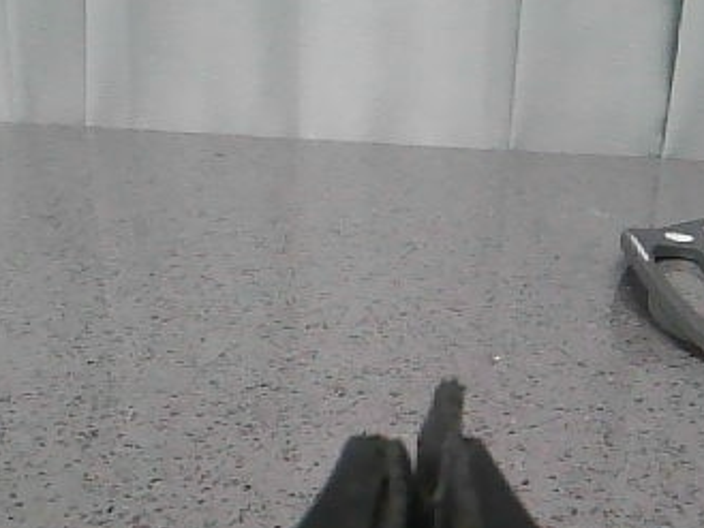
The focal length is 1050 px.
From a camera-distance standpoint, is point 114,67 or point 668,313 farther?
point 114,67

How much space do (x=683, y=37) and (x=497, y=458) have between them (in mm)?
495

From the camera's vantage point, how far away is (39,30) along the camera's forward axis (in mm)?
763

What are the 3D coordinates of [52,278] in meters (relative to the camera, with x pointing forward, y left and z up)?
(0.486, 0.135, -0.007)

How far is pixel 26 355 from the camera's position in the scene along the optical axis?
1.336ft

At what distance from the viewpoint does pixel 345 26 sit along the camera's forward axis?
2.458ft

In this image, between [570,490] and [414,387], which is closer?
[570,490]

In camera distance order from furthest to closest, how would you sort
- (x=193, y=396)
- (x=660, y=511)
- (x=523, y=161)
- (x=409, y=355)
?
(x=523, y=161), (x=409, y=355), (x=193, y=396), (x=660, y=511)

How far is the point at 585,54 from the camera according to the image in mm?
745

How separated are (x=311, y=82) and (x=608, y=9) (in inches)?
8.59

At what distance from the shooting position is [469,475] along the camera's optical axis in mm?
109

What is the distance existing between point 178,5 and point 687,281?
1.381ft

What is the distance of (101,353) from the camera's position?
409 mm

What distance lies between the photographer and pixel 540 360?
0.414 metres

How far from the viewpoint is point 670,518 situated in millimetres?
307

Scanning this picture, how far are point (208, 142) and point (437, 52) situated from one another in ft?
0.578

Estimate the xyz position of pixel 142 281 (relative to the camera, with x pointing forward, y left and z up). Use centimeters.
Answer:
(48.6, 9.5, -0.8)

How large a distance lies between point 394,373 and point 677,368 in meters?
0.113

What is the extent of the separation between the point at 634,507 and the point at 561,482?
0.079 feet

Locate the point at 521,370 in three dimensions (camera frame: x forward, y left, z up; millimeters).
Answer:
(402, -65, -41)

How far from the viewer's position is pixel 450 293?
0.482 metres

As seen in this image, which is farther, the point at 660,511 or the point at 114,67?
the point at 114,67

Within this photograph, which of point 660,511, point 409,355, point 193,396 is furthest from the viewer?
point 409,355
